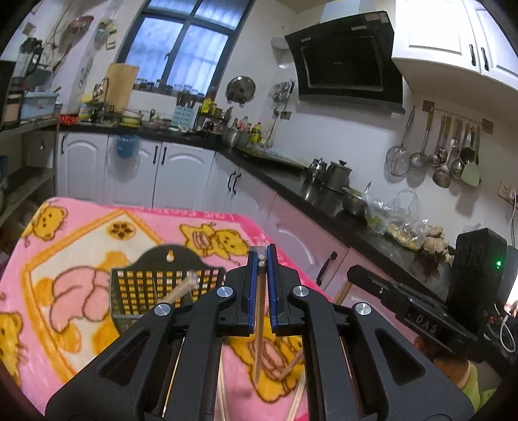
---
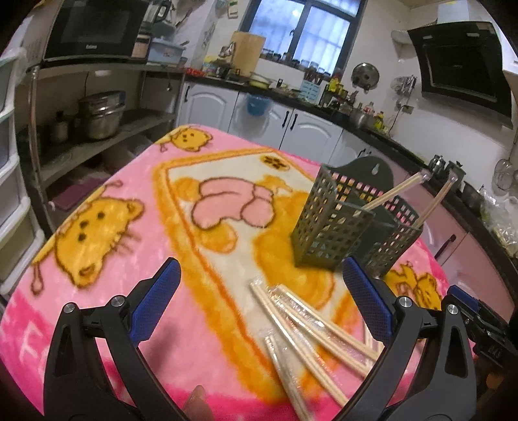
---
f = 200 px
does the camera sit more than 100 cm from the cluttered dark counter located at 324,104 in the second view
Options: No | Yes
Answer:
Yes
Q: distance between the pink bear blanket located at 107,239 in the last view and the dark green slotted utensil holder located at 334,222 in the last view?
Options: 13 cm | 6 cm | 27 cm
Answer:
27 cm
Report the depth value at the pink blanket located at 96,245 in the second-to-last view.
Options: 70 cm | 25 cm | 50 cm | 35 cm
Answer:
35 cm
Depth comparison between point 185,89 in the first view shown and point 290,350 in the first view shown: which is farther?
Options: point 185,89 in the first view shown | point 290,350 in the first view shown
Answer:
point 185,89 in the first view shown
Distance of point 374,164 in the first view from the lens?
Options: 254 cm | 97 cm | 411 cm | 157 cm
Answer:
97 cm
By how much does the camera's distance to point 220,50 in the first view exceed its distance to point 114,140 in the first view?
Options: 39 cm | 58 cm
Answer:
58 cm
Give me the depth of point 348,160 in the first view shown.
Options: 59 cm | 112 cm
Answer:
112 cm
